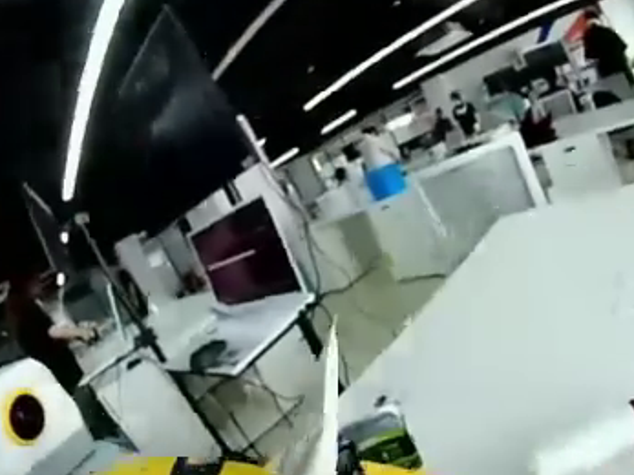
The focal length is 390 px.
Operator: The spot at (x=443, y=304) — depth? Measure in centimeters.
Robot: 78.7 centimeters
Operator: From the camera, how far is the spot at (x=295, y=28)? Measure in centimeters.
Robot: 358.8 centimeters
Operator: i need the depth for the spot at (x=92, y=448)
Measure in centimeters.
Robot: 15.6 centimeters
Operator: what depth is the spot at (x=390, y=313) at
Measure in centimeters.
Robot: 281.6 centimeters
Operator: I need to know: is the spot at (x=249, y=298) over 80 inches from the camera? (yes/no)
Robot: no
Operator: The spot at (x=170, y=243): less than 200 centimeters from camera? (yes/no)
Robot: no
